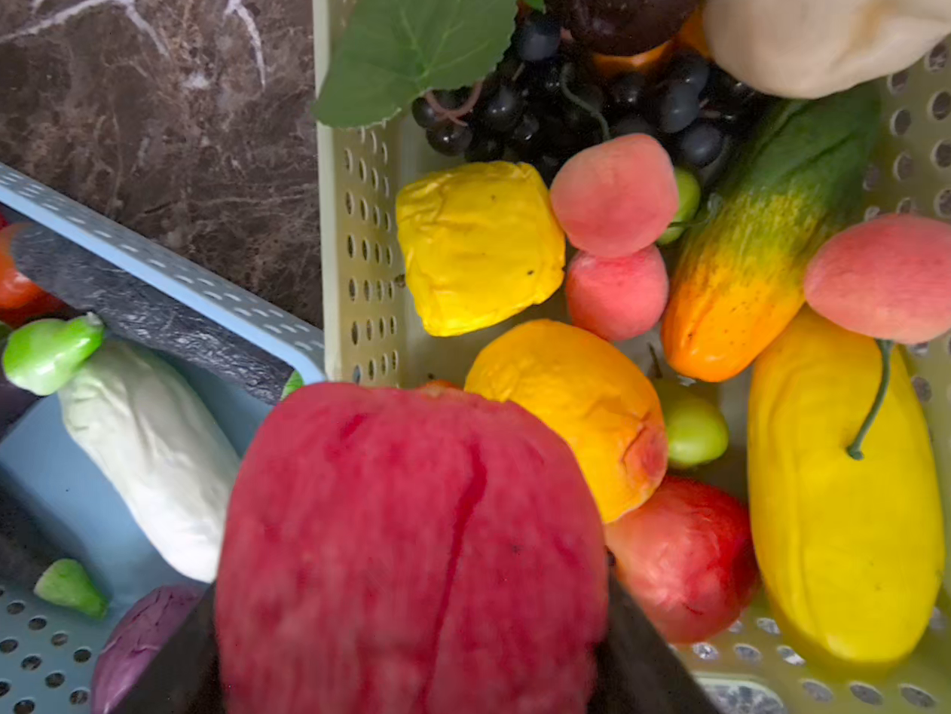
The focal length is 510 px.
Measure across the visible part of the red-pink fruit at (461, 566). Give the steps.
Actual size ≈ 5.4 cm
Edge pixels: (220, 566), (606, 566)
Size in pixels = 606 - 220 = 386 px
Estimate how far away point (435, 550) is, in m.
0.07
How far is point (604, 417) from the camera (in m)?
0.18
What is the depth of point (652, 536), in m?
0.19
